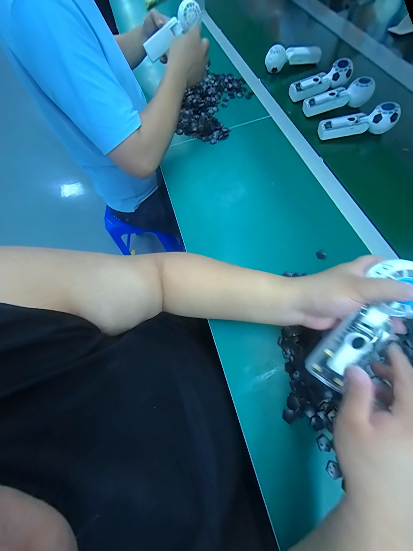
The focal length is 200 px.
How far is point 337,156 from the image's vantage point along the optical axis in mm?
524

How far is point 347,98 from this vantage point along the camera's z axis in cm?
52.1

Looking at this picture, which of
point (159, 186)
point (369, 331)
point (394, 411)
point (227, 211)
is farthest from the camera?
point (159, 186)

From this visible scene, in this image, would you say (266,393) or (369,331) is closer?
(369,331)

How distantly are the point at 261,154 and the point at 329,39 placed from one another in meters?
1.43

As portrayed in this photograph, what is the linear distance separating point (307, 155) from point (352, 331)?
455 mm

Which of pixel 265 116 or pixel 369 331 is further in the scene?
pixel 265 116

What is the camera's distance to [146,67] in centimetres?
67.2

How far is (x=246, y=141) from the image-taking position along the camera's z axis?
21.23 inches

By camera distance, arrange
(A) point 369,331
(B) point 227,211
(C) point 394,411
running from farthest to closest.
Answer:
(B) point 227,211 → (A) point 369,331 → (C) point 394,411

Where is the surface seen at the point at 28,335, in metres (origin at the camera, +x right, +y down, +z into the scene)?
(-0.137, 0.045, 0.159)

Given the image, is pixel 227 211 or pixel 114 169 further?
pixel 114 169

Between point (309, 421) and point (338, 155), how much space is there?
1.998 feet

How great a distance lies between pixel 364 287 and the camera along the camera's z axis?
8.51 inches

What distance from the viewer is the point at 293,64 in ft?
2.04

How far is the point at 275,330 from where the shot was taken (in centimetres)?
37.4

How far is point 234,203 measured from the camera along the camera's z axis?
1.696 feet

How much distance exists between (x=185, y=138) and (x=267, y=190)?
11.09 inches

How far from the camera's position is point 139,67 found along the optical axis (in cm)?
65.4

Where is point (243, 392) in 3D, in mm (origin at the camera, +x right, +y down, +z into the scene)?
(63, 195, 348)

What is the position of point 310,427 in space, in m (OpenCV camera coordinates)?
(0.159, 0.230, 0.316)

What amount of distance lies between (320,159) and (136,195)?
56.1 centimetres

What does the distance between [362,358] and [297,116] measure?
663 mm
